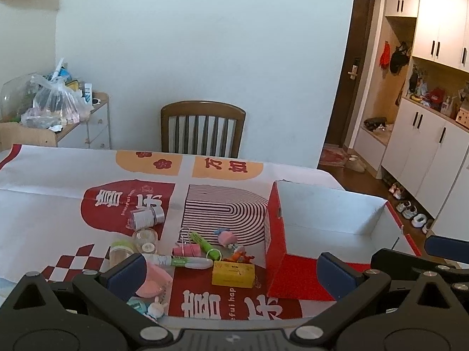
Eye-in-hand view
How wide is the yellow box near column 227, row 274, for grasping purposes? 0.042 metres, roughly.
What is the longest measurement of the yellow box near column 227, row 274? It's about 0.069 metres long.
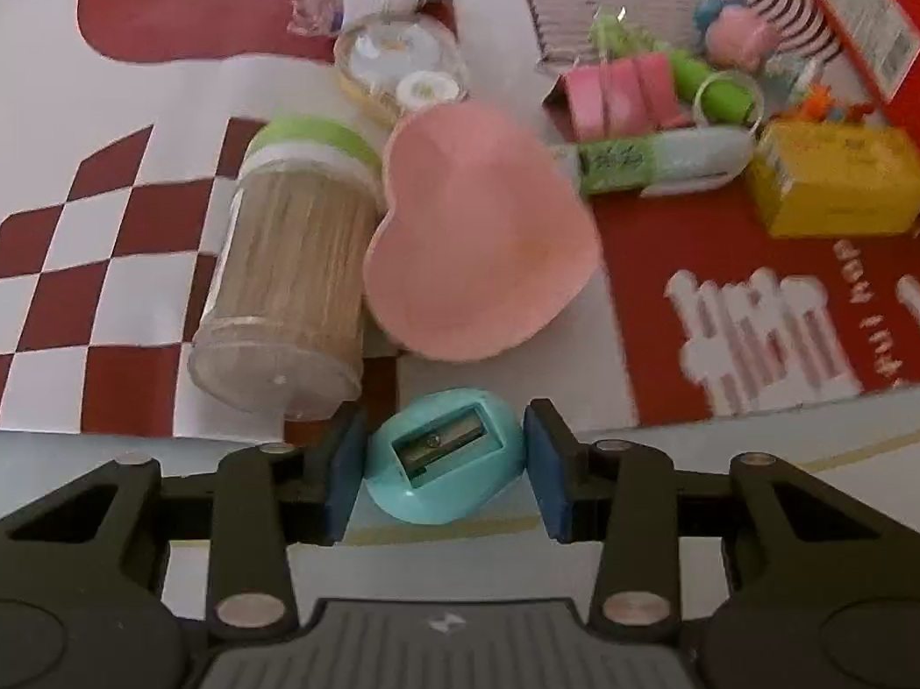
How wide is the teal pencil sharpener near column 449, row 452, for grasping purposes? 0.036 metres, roughly.
